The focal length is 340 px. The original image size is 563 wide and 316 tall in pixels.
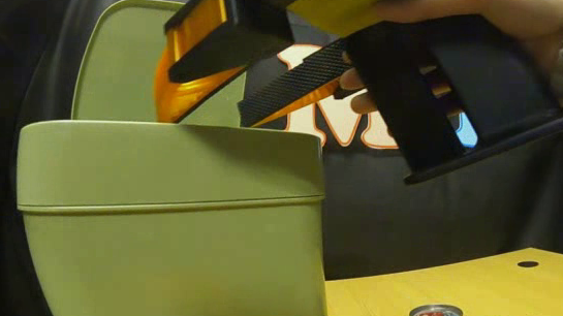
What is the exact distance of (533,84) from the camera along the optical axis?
0.327 feet

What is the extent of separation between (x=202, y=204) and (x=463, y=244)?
0.82 meters

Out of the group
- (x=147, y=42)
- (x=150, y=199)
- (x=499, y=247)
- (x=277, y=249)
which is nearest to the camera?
(x=150, y=199)

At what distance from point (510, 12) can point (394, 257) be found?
2.482 ft

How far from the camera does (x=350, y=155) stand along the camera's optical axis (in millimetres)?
757

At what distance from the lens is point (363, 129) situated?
0.76m

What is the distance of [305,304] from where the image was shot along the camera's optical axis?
176 millimetres

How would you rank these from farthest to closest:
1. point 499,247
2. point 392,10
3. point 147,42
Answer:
point 499,247
point 147,42
point 392,10

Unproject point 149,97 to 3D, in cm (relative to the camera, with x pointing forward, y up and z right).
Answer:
(32.8, 7.1, -14.5)

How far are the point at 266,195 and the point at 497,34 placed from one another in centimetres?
14.2

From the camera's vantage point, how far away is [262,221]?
0.17 m

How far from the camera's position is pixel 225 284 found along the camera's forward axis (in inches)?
6.36

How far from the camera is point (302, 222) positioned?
18.1 centimetres

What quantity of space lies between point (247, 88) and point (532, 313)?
2.489 feet

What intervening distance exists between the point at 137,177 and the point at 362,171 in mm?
661

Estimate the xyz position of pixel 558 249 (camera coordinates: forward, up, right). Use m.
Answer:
(0.737, -0.334, 0.855)

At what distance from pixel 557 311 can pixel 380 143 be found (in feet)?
1.86

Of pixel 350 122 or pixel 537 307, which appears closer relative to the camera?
pixel 537 307

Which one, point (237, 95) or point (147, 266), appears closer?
point (147, 266)

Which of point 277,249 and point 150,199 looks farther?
point 277,249

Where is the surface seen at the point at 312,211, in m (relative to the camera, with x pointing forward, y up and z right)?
(0.185, -0.034, 0.017)

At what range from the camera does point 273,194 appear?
6.86 inches

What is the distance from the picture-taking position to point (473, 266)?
678 mm
